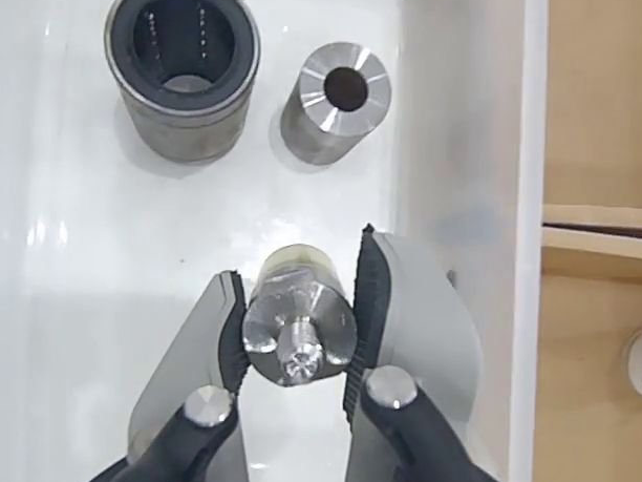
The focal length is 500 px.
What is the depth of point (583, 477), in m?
0.271
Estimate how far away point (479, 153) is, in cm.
18.8
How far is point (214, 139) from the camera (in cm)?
20.0
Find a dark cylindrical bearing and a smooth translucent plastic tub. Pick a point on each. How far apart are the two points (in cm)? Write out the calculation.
Dark cylindrical bearing: at (183, 42), depth ≈ 19.6 cm
Smooth translucent plastic tub: at (34, 258), depth ≈ 21.9 cm
Difference in the image plane ≈ 11.1 cm
Depth difference = 21.9 - 19.6 = 2.3 cm
Straight-line distance = sqrt(difference in the image plane^2 + depth difference^2) = sqrt(11.1^2 + 2.3^2) = 11.3 cm
